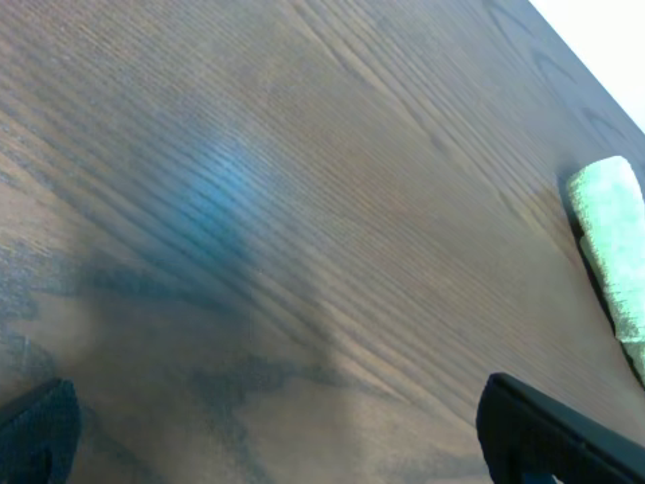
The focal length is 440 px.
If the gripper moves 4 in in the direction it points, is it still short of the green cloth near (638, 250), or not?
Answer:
Yes.
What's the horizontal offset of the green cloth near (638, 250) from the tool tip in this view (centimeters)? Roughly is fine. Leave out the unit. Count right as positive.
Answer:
31
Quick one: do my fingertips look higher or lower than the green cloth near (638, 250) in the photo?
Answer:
Lower.
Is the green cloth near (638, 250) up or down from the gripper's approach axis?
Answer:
down
